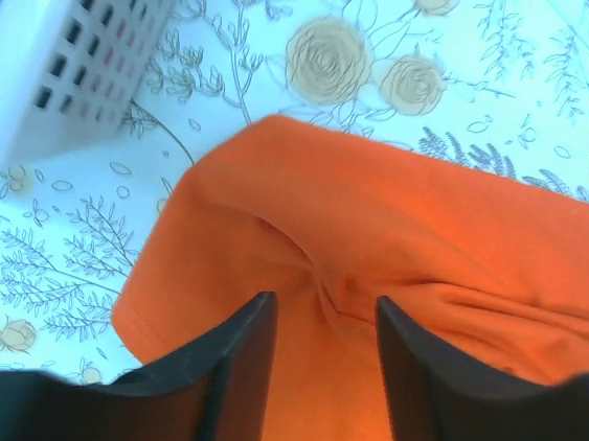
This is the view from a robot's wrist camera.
The TCP must translate sideways to align with the orange fabric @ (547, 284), by 10.0 centimetres right.
Along the gripper's pointing direction, the orange fabric lies ahead of the fingertips by 2.4 centimetres.
